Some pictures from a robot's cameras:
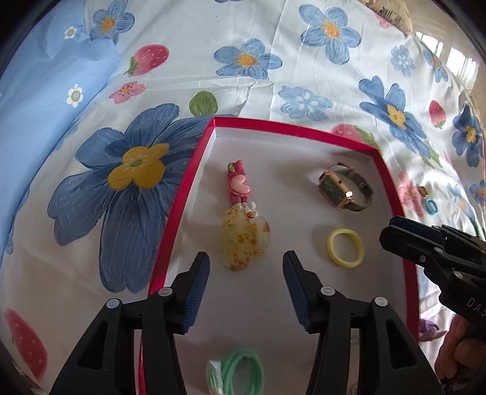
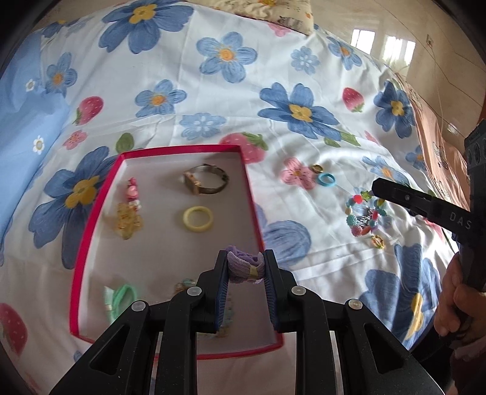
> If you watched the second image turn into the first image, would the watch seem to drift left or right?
right
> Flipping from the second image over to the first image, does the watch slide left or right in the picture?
right
